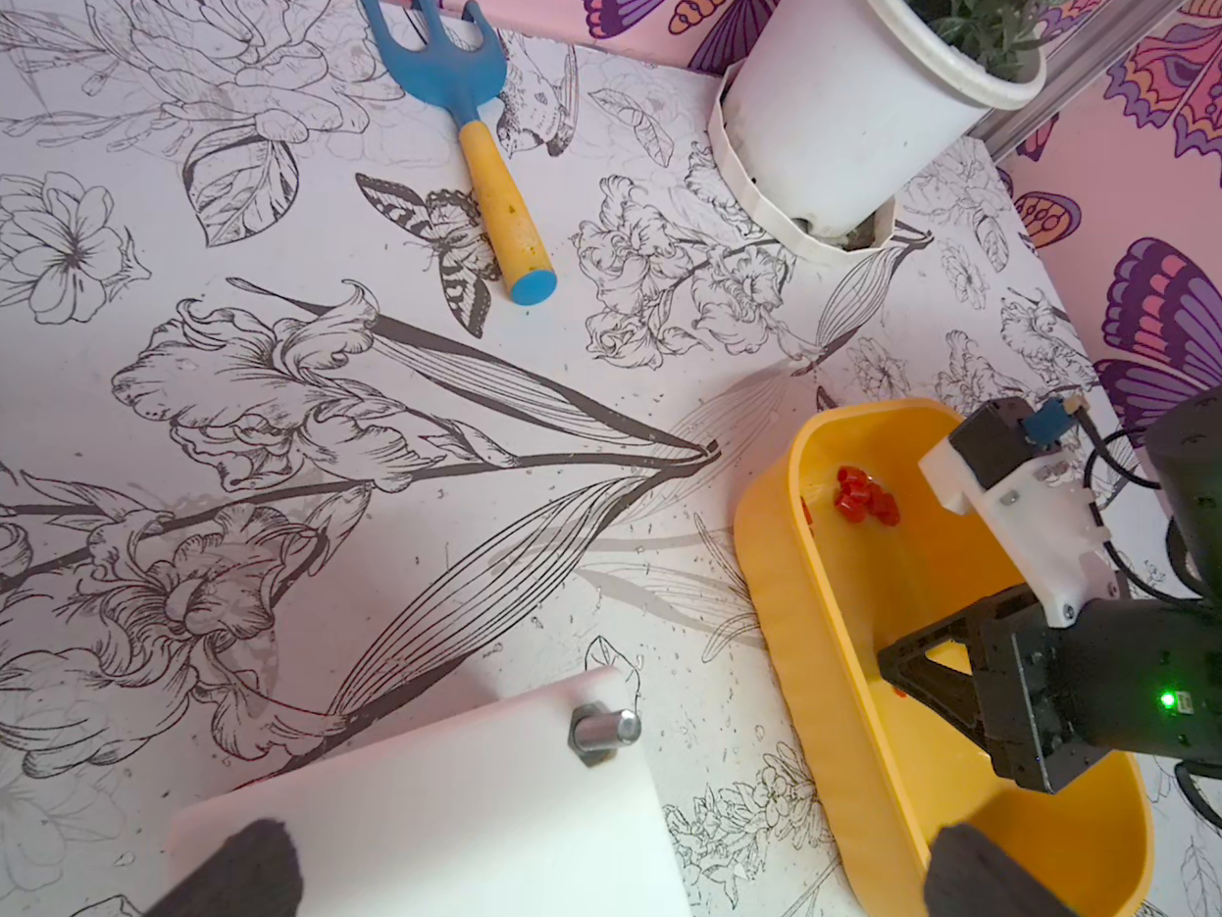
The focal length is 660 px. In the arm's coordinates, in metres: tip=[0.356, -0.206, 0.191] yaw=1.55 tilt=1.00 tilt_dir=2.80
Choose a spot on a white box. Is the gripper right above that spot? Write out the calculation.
White box: pixel (470, 880)
Spot straight below the gripper: (483, 851)
Offset right in the image ≈ -0.003 m
Offset up in the image ≈ -0.005 m
Image right, in the arm's axes = (cos(yaw), sin(yaw)) = (cos(1.55), sin(1.55)) = (0.021, 1.000)
Image up, in the arm's axes = (-sin(yaw), cos(yaw)) = (-1.000, 0.021)
Move = offset right * image right + offset up * image up = -0.003 * (0.021, 1.000) + (-0.005) * (-1.000, 0.021) = (0.005, -0.003) m
Goal = tip + move = (0.356, -0.206) + (0.005, -0.003) = (0.361, -0.209) m
Length of the move = sqrt(0.005^2 + (-0.003)^2) = 0.006 m
Lined up (within 0.02 m)? 0.006 < 0.02, so yes
